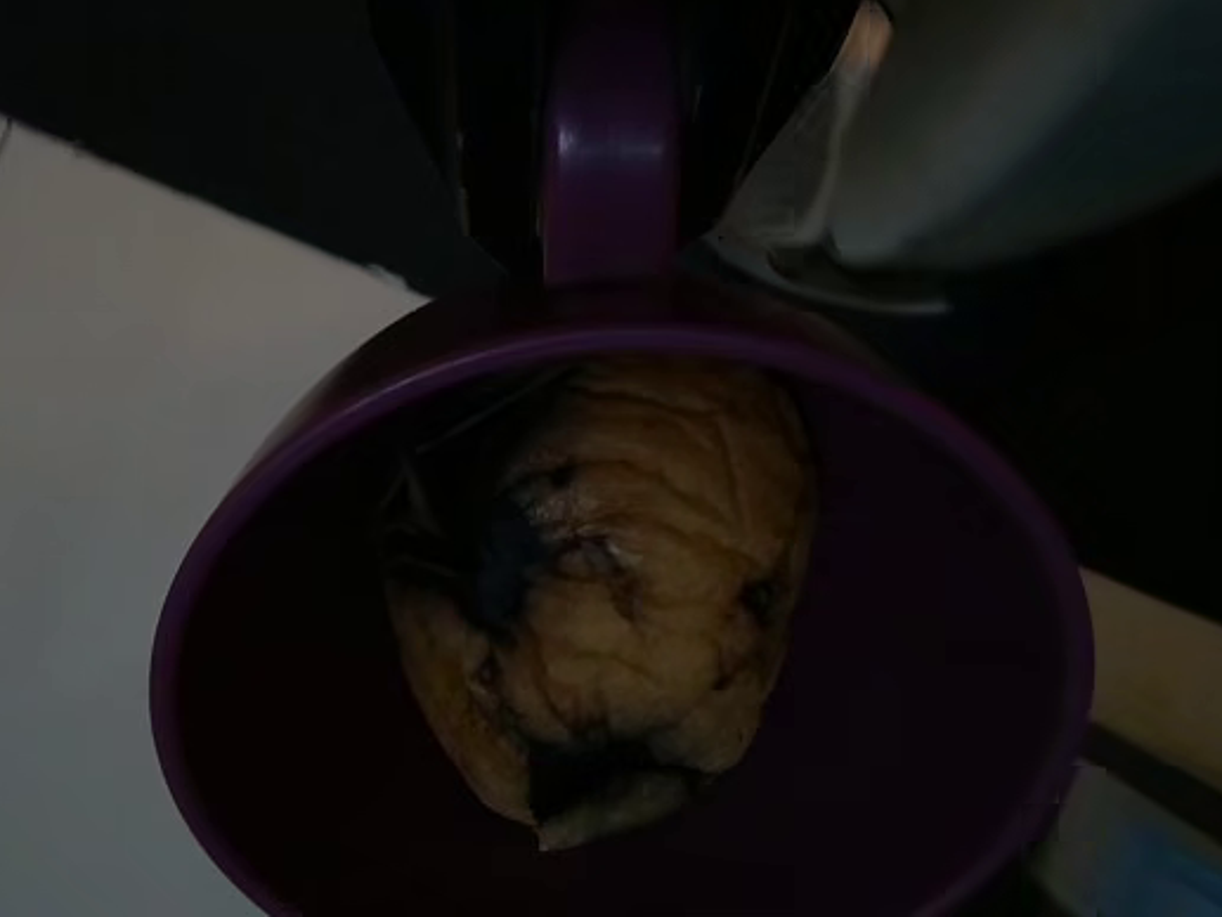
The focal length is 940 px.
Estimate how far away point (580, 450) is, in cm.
10.3
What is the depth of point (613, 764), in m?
0.11
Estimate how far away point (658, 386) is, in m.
0.10
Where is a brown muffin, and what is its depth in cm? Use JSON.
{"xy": [594, 596], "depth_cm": 10.2}
